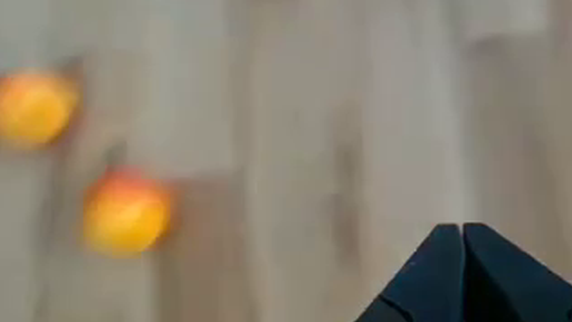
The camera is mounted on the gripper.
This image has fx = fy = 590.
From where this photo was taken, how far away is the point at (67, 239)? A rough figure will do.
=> 27 centimetres.
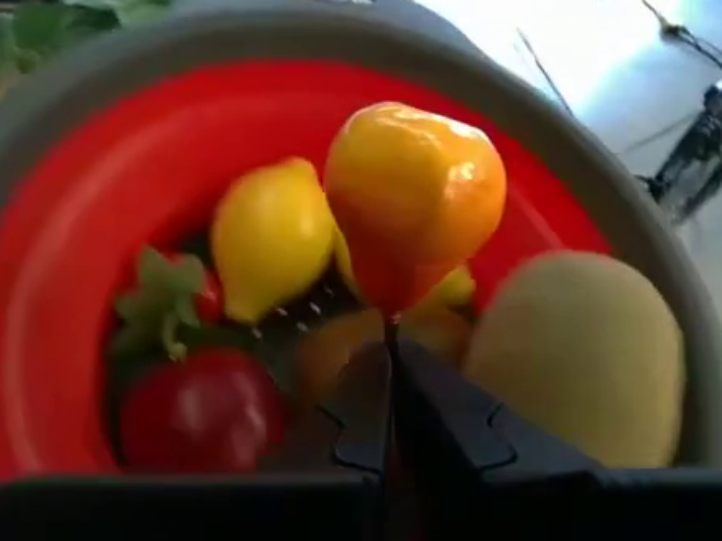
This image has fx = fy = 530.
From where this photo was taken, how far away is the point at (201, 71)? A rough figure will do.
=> 17 centimetres.
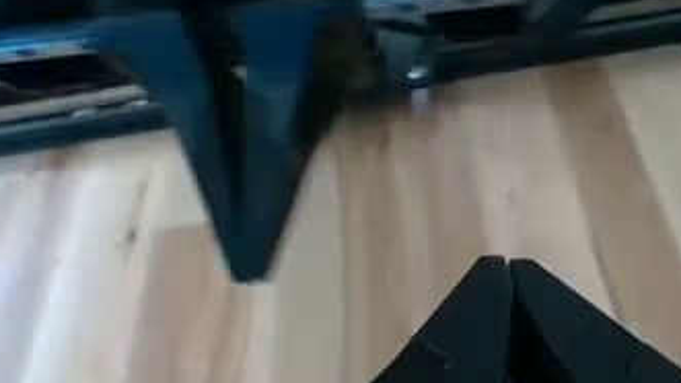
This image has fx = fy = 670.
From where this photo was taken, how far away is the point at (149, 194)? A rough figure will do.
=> 45 centimetres.
